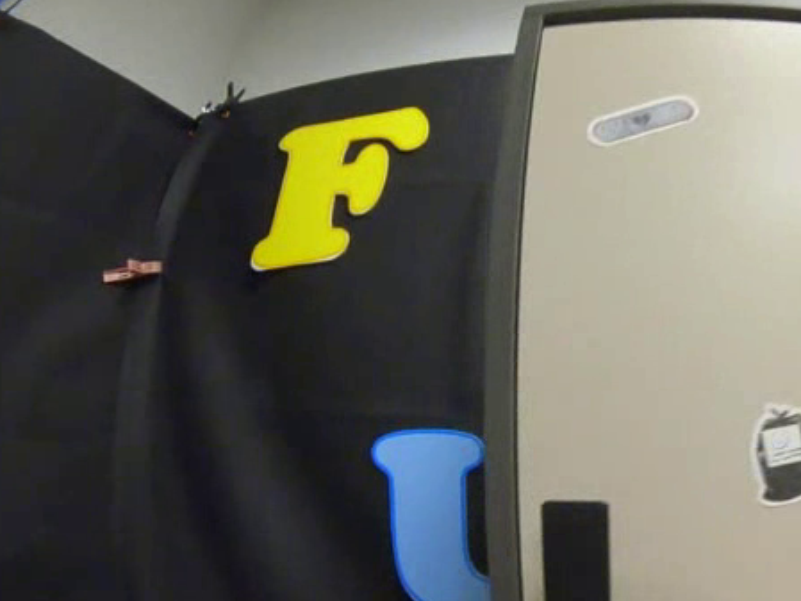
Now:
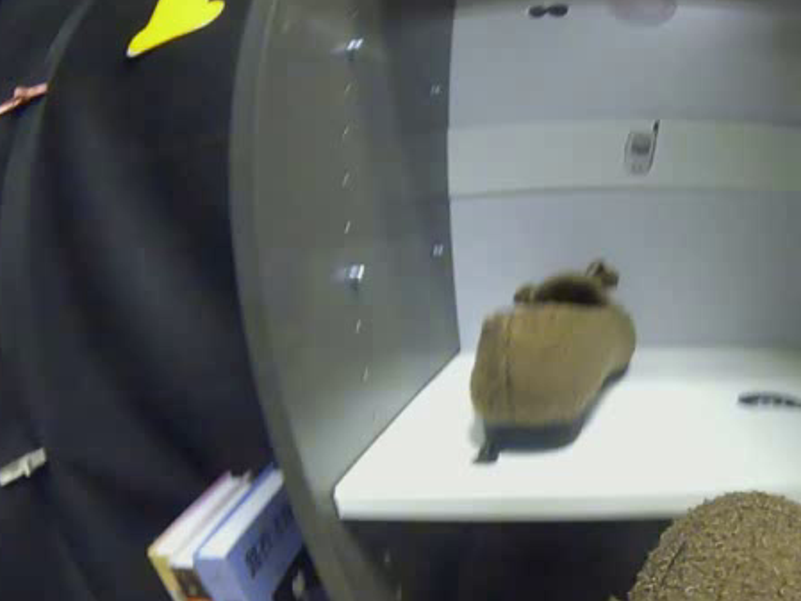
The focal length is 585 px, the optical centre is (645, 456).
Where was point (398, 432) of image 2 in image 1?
out of view
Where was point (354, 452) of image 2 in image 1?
out of view
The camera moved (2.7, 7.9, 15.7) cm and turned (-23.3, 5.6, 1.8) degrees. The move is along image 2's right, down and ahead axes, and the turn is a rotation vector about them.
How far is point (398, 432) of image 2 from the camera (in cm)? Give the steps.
Same point in image 1: out of view, so can't triangulate
Estimated depth ~ 33.0 cm
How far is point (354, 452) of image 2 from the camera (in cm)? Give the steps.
Same point in image 1: out of view, so can't triangulate
Estimated depth ~ 29.1 cm
